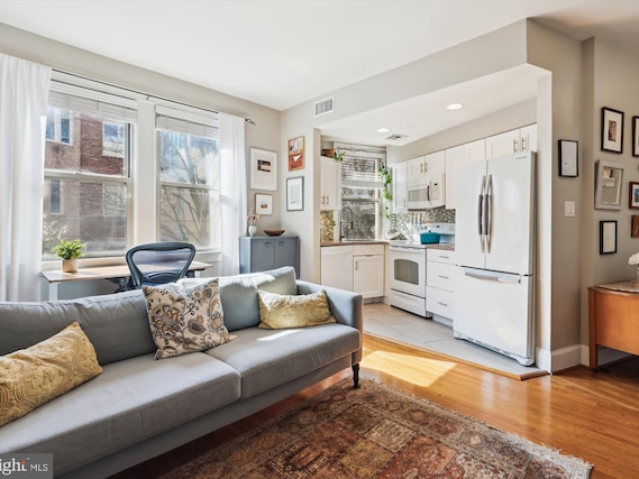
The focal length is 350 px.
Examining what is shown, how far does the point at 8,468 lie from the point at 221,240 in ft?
10.2

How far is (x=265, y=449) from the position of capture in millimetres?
1823

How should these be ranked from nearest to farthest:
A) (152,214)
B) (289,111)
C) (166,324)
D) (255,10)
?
(166,324) → (255,10) → (152,214) → (289,111)

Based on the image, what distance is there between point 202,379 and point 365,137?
3.93 meters

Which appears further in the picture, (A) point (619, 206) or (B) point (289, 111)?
(B) point (289, 111)

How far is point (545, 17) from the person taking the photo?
2.49 metres

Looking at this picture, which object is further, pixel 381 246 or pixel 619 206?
pixel 381 246

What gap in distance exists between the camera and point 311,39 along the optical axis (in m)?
2.91

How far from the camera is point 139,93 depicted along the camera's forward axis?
11.7 ft

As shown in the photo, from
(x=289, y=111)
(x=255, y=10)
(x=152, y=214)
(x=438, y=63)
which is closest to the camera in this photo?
(x=255, y=10)

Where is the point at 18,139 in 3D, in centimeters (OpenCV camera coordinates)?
(-238, -79, 286)

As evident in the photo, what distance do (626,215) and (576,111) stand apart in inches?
41.5

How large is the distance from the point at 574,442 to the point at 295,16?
3270 mm

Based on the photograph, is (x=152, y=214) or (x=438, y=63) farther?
(x=152, y=214)

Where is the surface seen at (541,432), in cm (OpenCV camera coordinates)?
(127, 110, 192)

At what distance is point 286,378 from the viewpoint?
1.98 metres

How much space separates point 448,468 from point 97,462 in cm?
152

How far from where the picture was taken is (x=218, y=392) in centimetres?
168

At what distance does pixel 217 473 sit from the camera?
5.39ft

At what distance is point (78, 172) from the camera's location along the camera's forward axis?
334 centimetres

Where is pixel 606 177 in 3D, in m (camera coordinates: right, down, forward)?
(2.43, -0.52, 2.82)

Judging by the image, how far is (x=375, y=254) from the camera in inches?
197

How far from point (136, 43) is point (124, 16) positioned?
43 cm
